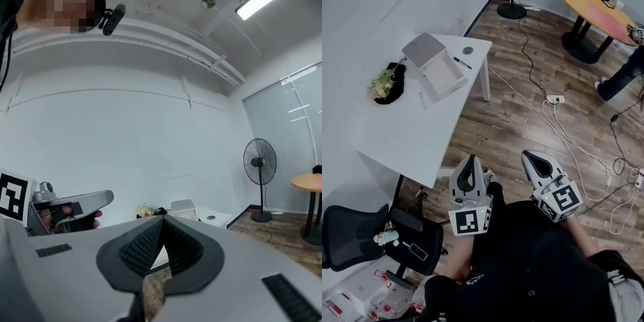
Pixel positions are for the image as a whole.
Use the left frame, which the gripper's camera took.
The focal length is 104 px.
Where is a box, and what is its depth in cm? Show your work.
Position in the image: (183, 208)
Edges: (170, 209), (195, 209)
Size in the image = 195 - 170 = 25 px
Physical size ≈ 19.6 cm
Depth = focal length * physical size / size in the image = 104 * 19.6 / 25 = 81.5 cm
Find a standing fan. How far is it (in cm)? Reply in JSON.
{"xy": [259, 161], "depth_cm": 142.8}
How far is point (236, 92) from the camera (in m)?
1.822
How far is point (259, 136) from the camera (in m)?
1.629
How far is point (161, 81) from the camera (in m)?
1.313
